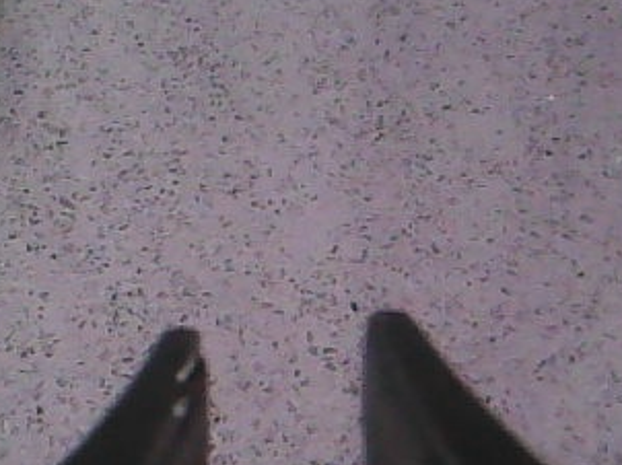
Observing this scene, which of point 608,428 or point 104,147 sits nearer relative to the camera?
point 608,428

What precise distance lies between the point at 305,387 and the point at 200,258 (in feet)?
0.17

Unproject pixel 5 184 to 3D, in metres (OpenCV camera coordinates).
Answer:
(-0.101, -0.016, 0.332)

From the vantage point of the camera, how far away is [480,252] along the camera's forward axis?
323 mm

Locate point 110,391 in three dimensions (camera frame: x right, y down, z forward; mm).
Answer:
(-58, 45, 296)

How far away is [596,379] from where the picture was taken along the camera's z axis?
0.30m

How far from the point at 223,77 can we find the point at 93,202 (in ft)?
0.22

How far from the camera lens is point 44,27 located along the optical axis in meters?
0.37

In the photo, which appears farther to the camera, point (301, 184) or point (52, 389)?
point (301, 184)

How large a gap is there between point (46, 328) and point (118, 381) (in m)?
0.03

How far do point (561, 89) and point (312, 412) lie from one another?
0.489ft

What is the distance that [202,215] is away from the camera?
32.8 cm

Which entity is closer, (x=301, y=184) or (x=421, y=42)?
(x=301, y=184)

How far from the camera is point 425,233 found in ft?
1.07

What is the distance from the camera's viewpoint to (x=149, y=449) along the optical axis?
8.7cm

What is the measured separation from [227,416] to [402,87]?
134 mm

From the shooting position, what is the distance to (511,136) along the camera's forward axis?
13.67 inches

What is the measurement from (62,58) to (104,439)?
29.3 centimetres

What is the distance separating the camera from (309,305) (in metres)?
0.31

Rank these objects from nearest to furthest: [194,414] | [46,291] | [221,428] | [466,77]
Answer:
[194,414], [221,428], [46,291], [466,77]

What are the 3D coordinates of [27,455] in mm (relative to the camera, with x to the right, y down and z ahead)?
(-78, 61, 286)

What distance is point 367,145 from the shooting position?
0.34 m

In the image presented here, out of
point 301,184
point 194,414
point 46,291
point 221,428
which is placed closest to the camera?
point 194,414
